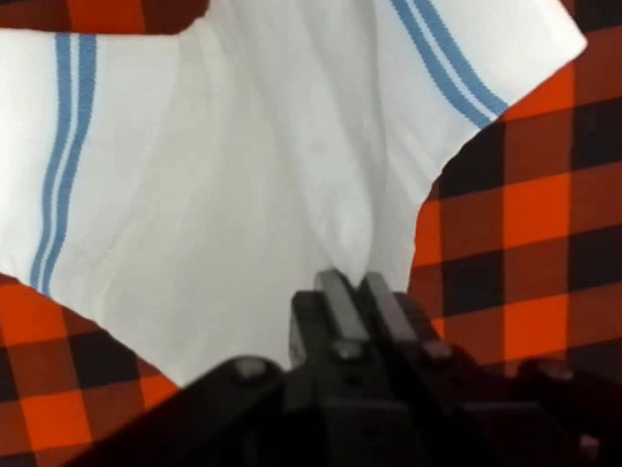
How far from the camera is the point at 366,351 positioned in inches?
5.17

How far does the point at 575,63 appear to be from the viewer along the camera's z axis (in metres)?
0.427

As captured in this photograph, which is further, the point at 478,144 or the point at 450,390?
the point at 478,144

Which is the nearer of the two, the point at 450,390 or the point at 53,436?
the point at 450,390

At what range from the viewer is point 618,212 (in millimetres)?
462

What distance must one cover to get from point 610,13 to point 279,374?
378 mm

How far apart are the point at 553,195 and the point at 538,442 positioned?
0.373 meters

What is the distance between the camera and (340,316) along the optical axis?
148mm

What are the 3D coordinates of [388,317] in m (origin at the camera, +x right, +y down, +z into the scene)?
(0.016, 0.018, 0.148)

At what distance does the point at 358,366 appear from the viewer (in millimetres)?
127

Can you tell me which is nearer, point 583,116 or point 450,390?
point 450,390

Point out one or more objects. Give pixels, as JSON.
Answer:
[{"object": "towel", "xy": [221, 232]}]

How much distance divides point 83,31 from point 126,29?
25 mm

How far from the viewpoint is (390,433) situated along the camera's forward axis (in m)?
0.101

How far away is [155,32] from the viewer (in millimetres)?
383

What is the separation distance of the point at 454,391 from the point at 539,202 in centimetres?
35.4

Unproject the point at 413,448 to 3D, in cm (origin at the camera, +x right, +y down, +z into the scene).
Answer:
(1.4, 3.0, 9.8)

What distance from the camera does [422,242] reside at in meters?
0.449
